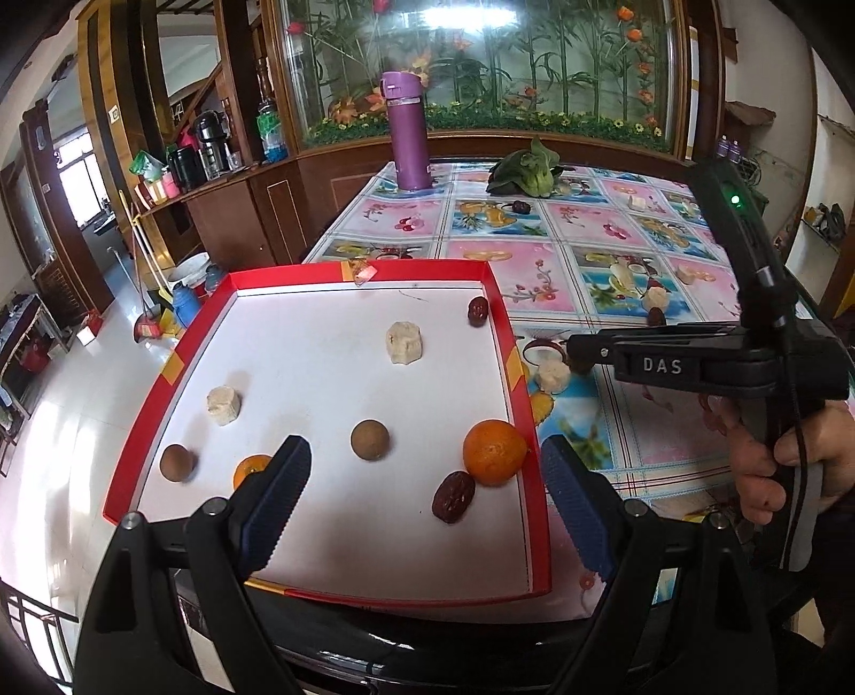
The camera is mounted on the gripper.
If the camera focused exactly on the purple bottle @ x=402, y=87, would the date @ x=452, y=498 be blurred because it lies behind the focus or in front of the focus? in front of the focus
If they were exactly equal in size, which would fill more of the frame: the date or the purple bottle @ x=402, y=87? the date
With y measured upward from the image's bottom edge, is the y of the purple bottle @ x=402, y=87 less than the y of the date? no
